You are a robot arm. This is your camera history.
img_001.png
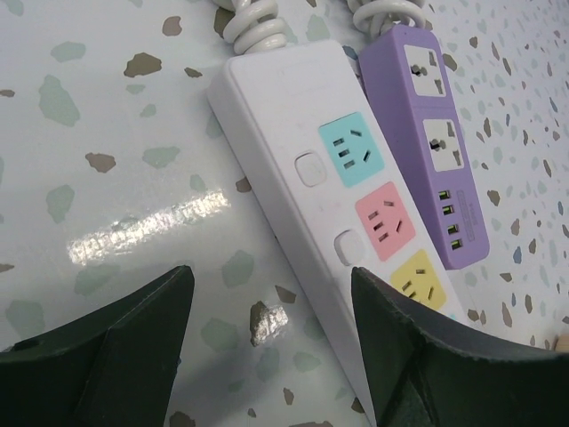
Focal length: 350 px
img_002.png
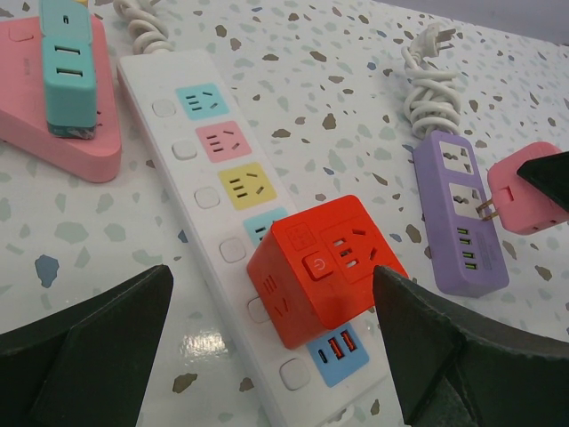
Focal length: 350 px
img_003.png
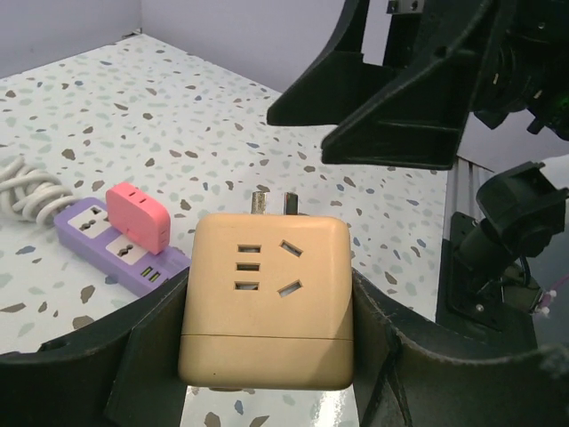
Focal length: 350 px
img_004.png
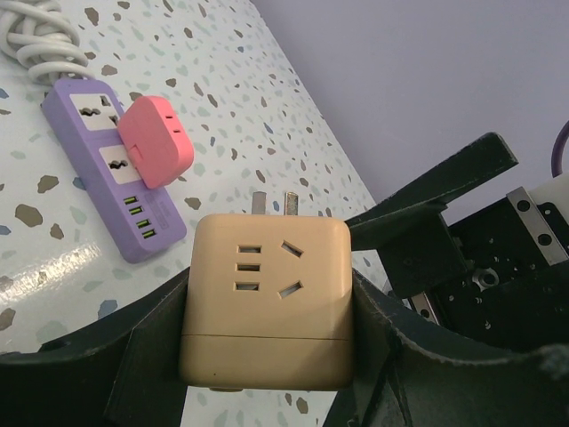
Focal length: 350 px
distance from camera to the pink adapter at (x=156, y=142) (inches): 10.7
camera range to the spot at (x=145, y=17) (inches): 17.0
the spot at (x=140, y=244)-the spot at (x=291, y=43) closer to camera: spot at (x=140, y=244)
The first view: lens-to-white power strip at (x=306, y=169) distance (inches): 6.3
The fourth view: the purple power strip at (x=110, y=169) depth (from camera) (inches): 10.9
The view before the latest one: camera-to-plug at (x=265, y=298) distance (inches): 4.4
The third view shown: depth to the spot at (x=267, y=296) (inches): 4.4
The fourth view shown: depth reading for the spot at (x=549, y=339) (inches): 6.6
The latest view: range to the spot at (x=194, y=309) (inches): 4.4
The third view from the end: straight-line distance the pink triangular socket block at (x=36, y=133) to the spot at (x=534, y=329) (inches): 16.5
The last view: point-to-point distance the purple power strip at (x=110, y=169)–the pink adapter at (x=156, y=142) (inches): 1.8
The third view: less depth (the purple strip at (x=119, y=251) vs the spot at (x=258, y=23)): purple strip at (x=119, y=251)
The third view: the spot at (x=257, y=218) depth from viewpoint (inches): 4.9
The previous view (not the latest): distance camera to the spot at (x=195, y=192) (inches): 18.0
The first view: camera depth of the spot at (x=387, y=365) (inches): 3.7
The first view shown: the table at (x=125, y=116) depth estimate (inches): 6.0
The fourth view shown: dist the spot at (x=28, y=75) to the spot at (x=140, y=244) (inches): 7.0
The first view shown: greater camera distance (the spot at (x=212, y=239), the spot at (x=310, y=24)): spot at (x=310, y=24)
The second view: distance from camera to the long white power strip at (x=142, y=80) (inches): 10.5
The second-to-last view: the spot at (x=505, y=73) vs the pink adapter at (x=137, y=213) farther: pink adapter at (x=137, y=213)
